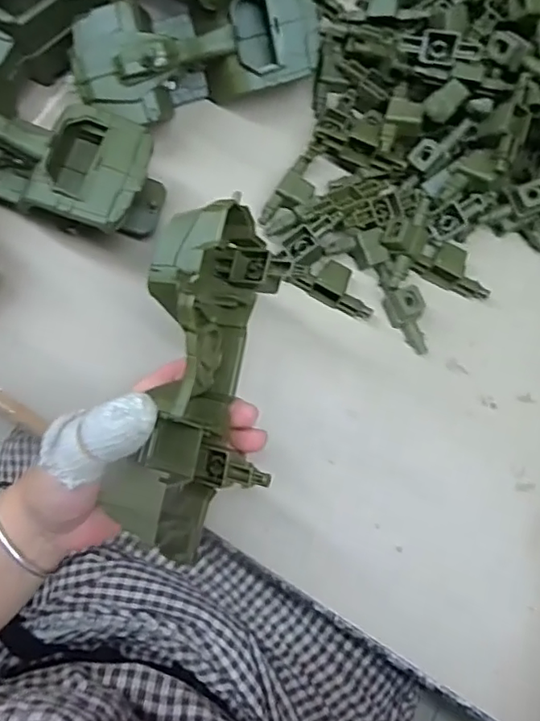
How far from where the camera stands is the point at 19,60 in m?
0.400

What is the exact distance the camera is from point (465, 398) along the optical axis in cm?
41.9

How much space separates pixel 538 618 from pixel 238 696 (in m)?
0.230

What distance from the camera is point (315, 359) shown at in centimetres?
41.2

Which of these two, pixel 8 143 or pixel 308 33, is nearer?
pixel 8 143

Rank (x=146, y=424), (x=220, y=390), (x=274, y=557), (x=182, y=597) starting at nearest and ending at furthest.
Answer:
(x=146, y=424), (x=220, y=390), (x=274, y=557), (x=182, y=597)

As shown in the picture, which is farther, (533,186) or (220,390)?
(533,186)

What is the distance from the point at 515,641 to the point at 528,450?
0.394 ft

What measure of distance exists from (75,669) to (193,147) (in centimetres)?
38.0

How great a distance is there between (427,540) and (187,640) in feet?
0.699

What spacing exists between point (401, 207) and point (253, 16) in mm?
182

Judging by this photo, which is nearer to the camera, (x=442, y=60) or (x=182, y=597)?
(x=442, y=60)

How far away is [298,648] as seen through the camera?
0.514 m

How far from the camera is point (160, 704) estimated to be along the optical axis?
0.371m

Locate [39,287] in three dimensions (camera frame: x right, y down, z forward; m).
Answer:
(-0.166, -0.052, 0.397)

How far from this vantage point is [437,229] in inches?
17.11

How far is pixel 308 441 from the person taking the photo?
40.3 cm

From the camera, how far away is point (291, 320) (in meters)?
0.415

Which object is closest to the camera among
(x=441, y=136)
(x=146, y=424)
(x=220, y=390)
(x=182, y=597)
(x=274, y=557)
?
(x=146, y=424)

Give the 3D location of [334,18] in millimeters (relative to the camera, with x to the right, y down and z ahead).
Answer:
(51, -279, 467)

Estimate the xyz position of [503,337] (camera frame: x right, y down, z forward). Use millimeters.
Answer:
(163, -18, 433)

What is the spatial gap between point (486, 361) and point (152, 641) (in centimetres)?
32.8

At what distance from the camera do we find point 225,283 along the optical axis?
0.335 metres
